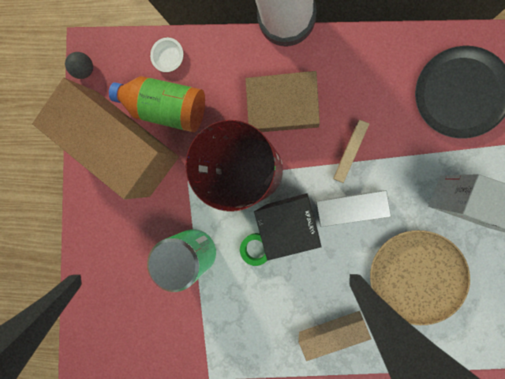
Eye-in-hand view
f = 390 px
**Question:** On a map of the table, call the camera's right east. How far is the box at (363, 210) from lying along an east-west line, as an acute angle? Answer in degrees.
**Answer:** 10

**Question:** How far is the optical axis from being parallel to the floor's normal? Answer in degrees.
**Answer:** 8

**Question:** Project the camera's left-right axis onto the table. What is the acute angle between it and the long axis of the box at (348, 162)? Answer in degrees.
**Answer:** 67

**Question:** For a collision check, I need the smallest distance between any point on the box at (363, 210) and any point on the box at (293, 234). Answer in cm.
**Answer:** 0.5

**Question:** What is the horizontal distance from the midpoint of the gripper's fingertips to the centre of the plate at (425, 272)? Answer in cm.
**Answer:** 22.3

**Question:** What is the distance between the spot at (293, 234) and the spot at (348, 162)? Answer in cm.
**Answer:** 17.8

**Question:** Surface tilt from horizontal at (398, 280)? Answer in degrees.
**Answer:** 0

